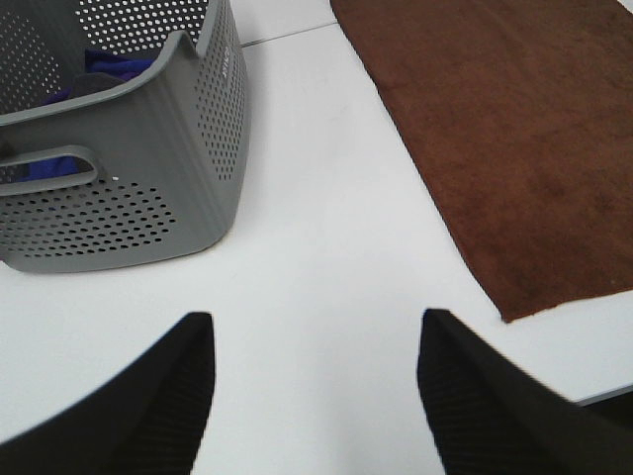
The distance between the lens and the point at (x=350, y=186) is 0.49 m.
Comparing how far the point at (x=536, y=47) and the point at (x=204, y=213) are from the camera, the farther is the point at (x=536, y=47).
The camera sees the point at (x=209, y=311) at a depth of 0.42 m.
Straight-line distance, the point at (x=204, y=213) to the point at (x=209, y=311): 0.08 m.
